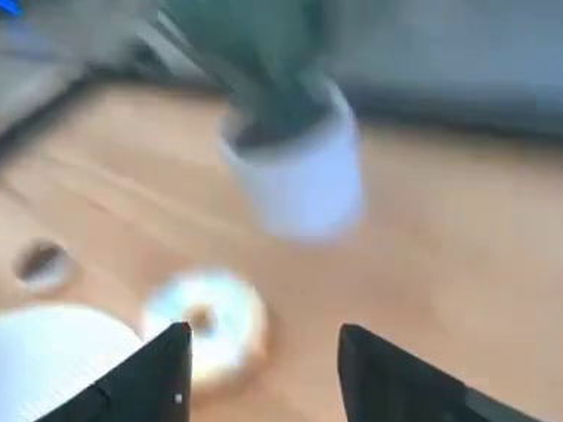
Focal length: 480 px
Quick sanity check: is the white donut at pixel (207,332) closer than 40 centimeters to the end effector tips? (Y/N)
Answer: Y.
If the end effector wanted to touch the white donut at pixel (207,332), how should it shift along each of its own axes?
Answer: 2.4 centimeters to the left, 8.2 centimeters down and 15.9 centimeters forward.
